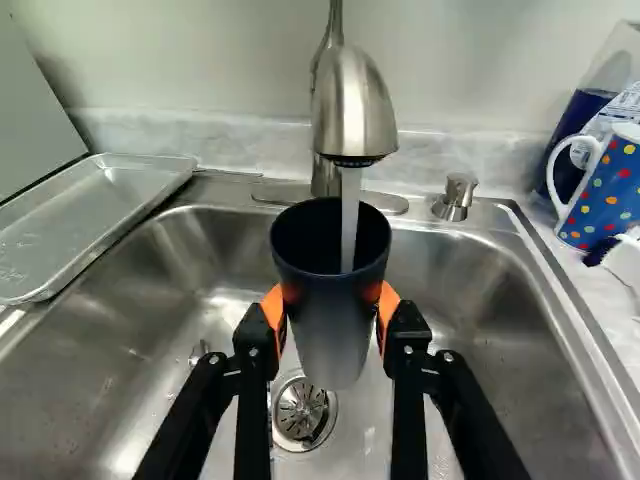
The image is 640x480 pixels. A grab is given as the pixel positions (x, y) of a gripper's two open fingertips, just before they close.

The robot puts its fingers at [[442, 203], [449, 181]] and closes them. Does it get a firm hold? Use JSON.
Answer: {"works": true}

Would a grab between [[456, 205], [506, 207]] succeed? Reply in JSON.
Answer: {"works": false, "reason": "slips"}

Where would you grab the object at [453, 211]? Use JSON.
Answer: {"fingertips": [[430, 184], [484, 209]]}

